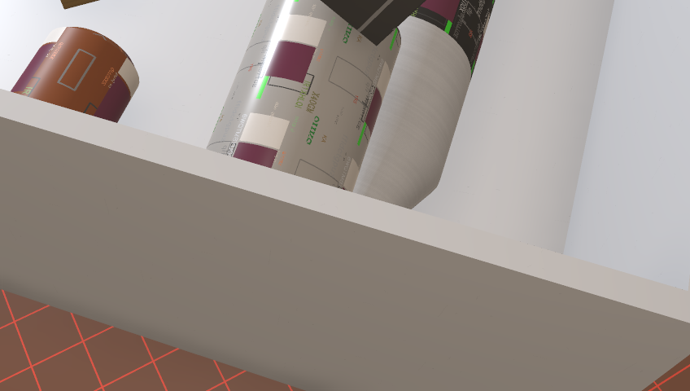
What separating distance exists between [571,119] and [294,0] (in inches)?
9.63

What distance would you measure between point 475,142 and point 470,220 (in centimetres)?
6.0

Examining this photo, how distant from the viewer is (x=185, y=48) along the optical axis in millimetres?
553

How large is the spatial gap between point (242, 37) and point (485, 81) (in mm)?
177

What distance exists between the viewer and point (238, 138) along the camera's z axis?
1.137 ft

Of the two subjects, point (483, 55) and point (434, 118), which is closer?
point (434, 118)

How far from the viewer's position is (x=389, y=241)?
9.69 inches

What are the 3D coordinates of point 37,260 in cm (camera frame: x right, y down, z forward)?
(-15.5, 3.3, 38.7)

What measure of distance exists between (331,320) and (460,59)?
0.208 meters

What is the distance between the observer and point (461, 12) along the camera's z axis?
1.548ft

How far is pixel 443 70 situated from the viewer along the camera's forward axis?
45.0 centimetres

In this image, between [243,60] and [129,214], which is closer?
[129,214]

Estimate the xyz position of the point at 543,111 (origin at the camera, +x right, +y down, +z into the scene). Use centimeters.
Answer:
(13.7, -5.8, 53.4)

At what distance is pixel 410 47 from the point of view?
44.6 centimetres

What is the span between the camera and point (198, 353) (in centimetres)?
44.2

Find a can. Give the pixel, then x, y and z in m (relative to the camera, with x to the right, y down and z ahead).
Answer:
(306, 94), at (-0.018, -0.046, 0.351)

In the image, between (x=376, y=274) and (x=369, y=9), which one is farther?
(x=369, y=9)

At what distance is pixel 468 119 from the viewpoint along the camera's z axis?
0.529 metres
